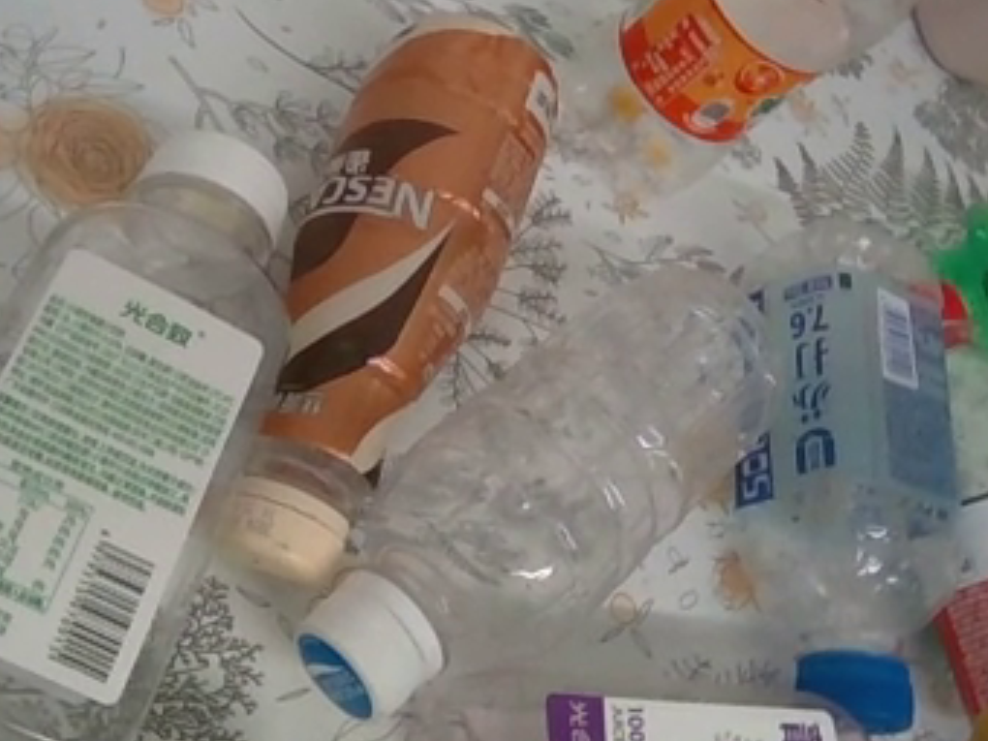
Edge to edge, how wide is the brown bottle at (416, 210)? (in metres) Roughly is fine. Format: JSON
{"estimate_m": 0.05}
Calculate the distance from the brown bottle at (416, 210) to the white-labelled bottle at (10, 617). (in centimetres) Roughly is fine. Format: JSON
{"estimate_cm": 14}
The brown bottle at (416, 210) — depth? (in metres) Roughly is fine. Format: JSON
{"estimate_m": 0.30}
